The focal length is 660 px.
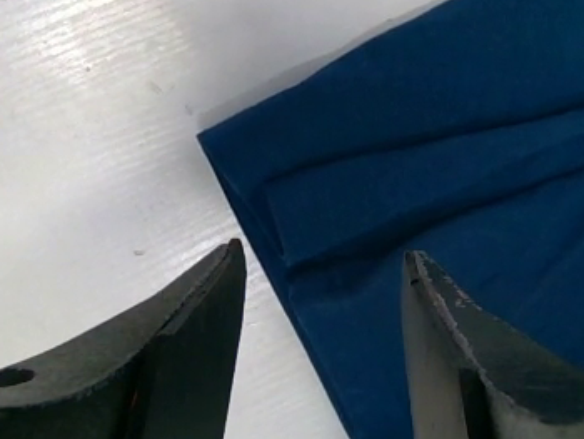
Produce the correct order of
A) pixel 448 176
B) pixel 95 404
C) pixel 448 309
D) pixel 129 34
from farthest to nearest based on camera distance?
1. pixel 448 176
2. pixel 129 34
3. pixel 448 309
4. pixel 95 404

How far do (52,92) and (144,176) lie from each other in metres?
0.049

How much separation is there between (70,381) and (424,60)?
23.1 cm

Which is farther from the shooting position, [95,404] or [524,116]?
[524,116]

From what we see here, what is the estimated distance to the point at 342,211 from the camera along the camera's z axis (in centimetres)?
28.5

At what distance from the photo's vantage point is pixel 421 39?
27.3 cm

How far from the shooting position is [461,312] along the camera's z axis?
10.3cm

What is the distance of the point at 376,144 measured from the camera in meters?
0.281

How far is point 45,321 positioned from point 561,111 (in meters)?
0.248

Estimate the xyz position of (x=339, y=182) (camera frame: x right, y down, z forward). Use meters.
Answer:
(0.021, -0.016, 0.282)

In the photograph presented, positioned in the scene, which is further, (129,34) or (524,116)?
(524,116)

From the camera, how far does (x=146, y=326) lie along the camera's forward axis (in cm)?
9.9

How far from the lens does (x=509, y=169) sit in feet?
0.956

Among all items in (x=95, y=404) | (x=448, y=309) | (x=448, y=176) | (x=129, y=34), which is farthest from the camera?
(x=448, y=176)

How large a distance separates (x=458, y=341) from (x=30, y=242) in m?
0.234

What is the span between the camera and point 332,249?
0.952ft

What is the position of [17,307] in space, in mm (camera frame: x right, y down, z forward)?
(-117, 38, 292)

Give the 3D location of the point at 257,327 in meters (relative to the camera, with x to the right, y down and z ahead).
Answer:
(-0.015, 0.050, 0.308)

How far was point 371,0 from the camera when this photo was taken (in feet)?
0.880

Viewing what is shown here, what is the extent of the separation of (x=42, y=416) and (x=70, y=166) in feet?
0.762

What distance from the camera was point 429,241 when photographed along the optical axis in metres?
0.289

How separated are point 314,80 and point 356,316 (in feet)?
0.348

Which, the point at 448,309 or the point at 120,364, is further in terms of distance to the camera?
the point at 448,309
